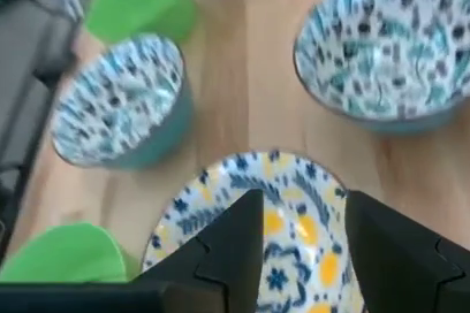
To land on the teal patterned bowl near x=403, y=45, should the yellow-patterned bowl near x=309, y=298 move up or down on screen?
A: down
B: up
B
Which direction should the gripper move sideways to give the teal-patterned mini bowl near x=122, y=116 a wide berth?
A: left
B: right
B
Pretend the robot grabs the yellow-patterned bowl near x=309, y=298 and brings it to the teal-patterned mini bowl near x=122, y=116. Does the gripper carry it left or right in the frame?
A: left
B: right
A
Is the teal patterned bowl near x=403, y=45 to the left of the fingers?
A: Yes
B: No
B
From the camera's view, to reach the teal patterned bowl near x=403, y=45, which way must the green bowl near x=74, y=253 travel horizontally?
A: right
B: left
A
